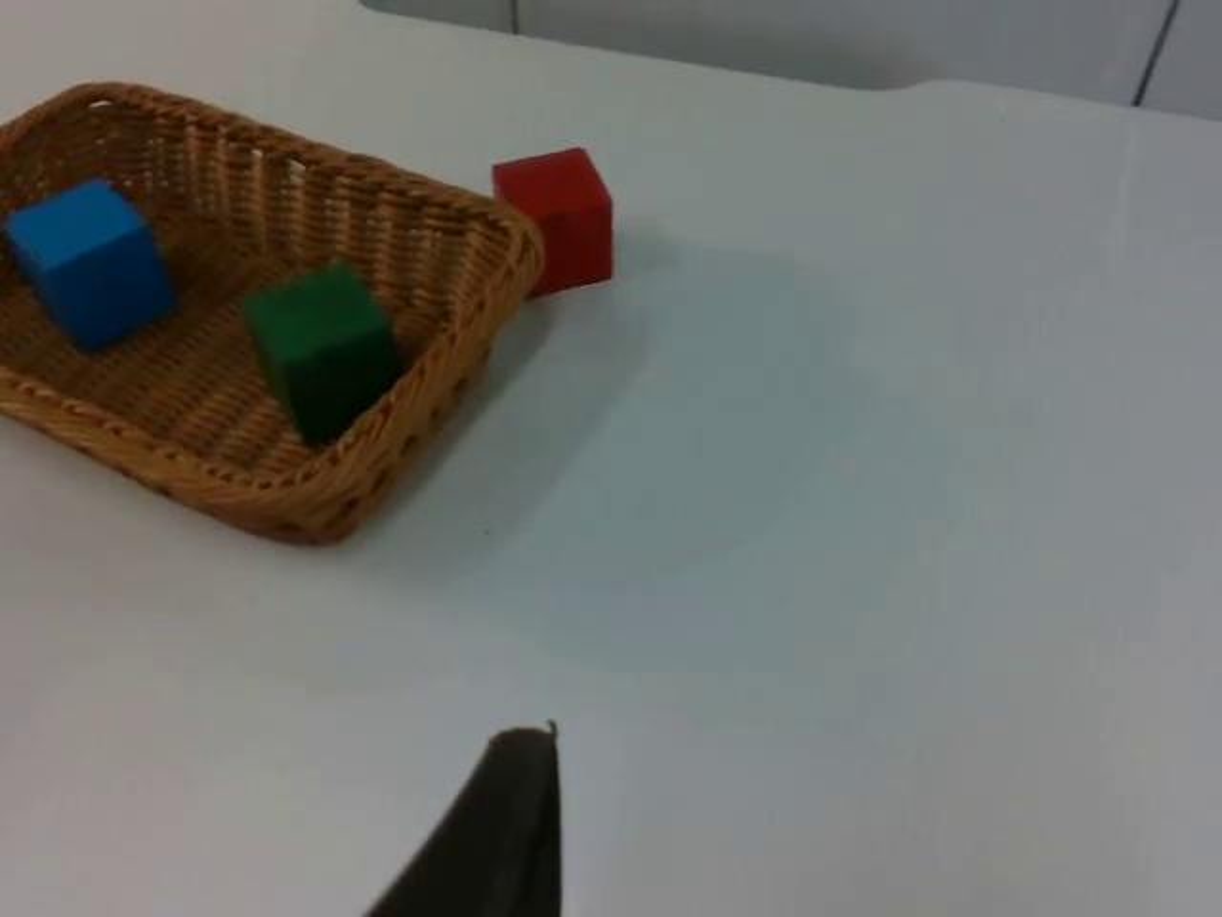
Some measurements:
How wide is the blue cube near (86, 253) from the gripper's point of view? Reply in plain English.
My estimate is 57mm.
